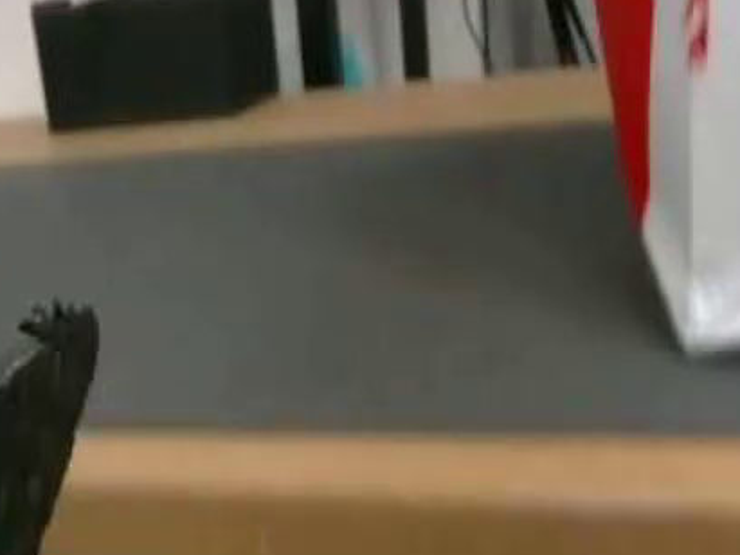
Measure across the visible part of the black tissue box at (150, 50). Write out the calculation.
Real size ≈ 22.1 cm
Edges: (40, 61), (273, 39)
Size in pixels = sqrt((273 - 40)^2 + (61 - 39)^2) = 234 px
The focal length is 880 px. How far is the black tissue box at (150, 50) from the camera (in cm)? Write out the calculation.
Distance from the camera = focal length * real size / size in pixels = 880 * 22.1 / 234 = 83.1 cm
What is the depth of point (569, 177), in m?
0.462
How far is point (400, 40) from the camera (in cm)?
153.3
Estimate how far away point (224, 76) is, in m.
0.793
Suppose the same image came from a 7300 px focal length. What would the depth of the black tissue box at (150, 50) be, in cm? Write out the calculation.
Distance from the camera = focal length * real size / size in pixels = 7300 * 22.1 / 234 = 689.4 cm
